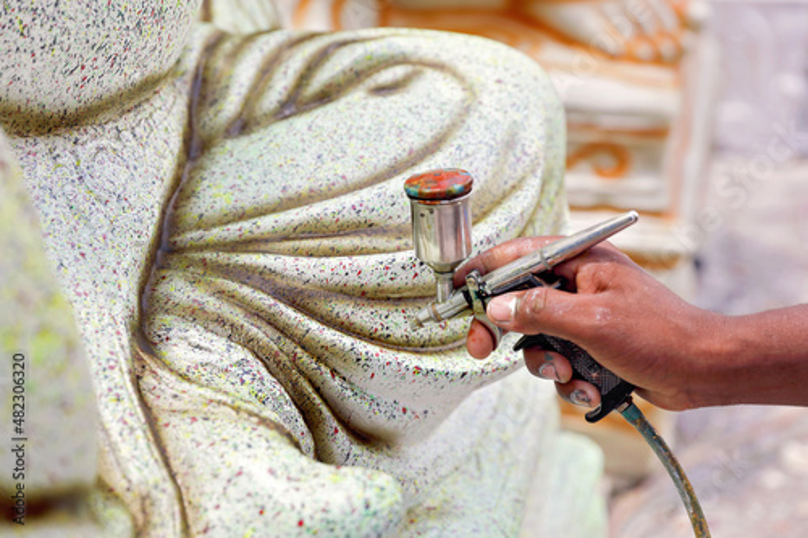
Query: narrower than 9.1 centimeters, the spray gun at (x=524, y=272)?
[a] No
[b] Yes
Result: a
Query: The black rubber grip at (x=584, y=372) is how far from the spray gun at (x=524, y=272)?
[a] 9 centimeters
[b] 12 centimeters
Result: a
